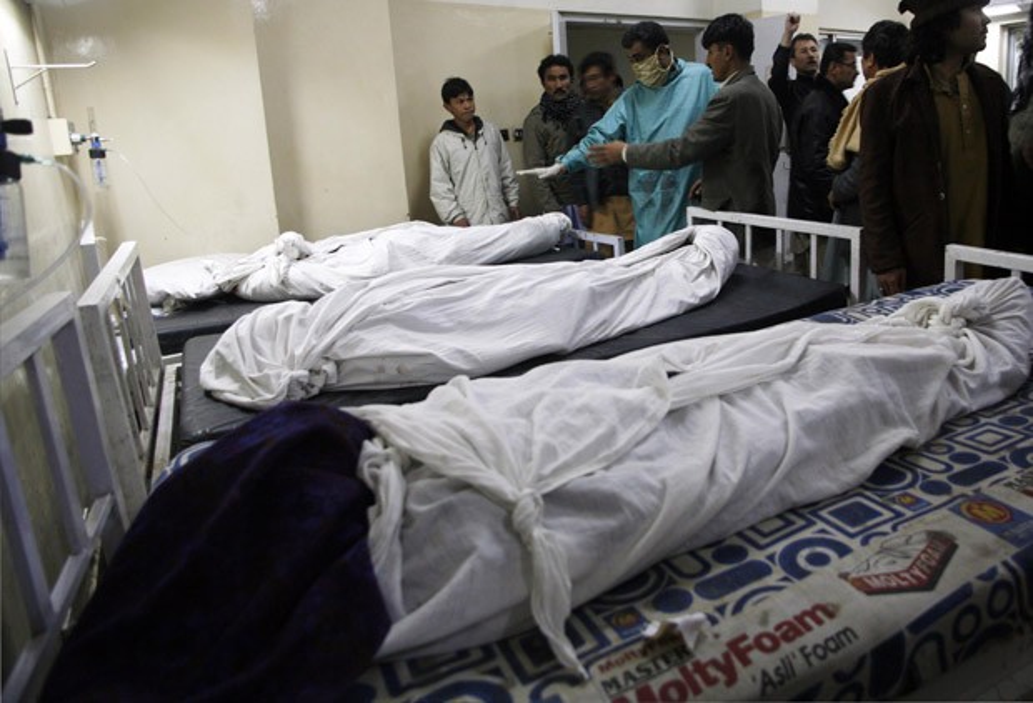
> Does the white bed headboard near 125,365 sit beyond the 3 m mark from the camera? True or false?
False.
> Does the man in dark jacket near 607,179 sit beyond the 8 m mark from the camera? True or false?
False.
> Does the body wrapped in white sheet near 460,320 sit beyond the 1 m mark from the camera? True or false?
True.
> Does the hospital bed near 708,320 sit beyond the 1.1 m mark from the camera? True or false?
True.
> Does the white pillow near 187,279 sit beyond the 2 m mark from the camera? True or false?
True.
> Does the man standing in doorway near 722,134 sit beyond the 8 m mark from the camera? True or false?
False.
